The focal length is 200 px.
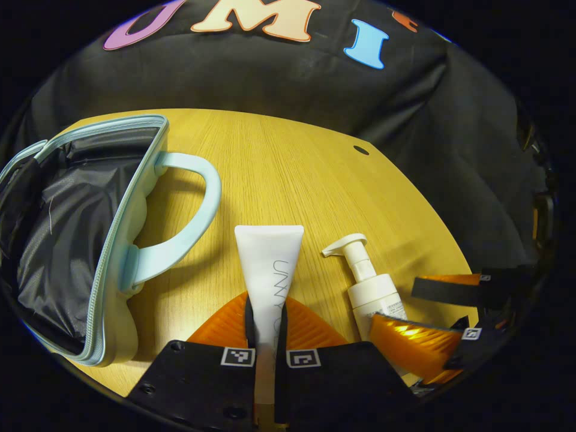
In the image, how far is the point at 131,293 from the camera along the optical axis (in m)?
0.078

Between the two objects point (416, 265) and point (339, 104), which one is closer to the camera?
point (416, 265)

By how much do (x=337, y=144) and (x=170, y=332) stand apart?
1.800 ft

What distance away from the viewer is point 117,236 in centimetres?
7.0

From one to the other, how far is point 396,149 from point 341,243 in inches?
27.55

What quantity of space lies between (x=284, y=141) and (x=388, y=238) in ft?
0.979

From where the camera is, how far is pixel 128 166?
17.2 cm

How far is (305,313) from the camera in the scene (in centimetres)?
10.7

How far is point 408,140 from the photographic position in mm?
611

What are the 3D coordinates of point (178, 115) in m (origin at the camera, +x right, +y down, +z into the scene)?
(-0.278, -0.305, 0.379)

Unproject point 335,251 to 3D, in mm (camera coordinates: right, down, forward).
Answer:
(49, 41, 191)

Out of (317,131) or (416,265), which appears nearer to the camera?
(416,265)

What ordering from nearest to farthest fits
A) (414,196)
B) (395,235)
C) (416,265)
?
1. (416,265)
2. (395,235)
3. (414,196)

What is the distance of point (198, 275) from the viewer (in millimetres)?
138

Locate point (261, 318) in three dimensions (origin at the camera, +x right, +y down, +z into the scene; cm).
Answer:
(-1.5, 7.2, 10.3)

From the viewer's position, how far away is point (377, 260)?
21.6cm

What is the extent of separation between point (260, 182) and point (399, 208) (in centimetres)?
27.3

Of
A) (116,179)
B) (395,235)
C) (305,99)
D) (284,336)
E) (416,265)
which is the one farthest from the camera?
(305,99)

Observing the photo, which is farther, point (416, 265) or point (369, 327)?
point (416, 265)

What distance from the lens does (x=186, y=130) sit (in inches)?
12.59

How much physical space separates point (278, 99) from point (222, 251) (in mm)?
547

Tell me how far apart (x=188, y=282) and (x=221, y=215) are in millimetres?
88

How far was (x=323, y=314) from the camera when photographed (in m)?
0.147
